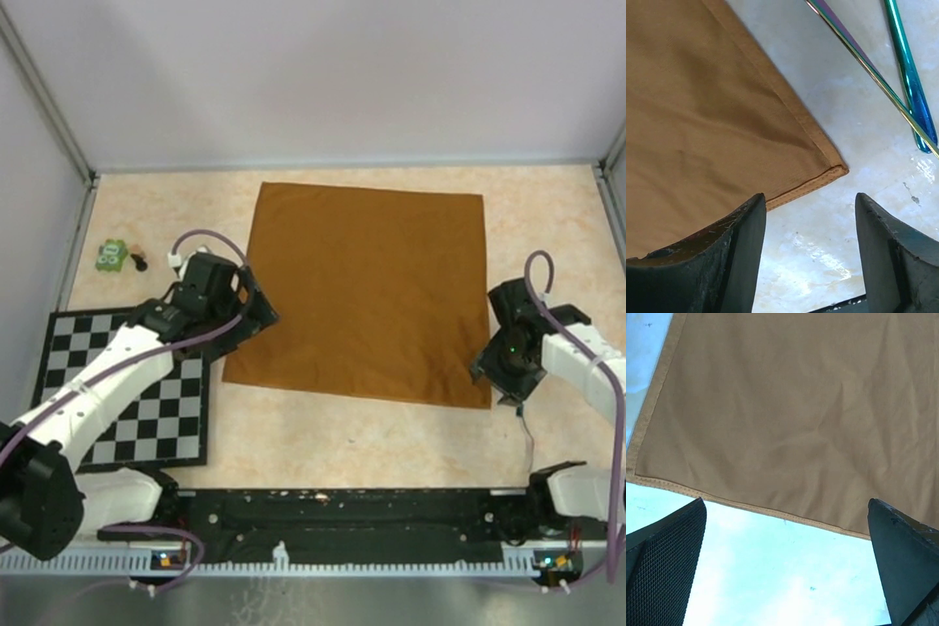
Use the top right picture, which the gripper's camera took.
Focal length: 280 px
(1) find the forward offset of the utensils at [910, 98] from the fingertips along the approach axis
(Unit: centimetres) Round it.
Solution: 4
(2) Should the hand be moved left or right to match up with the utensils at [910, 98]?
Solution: right
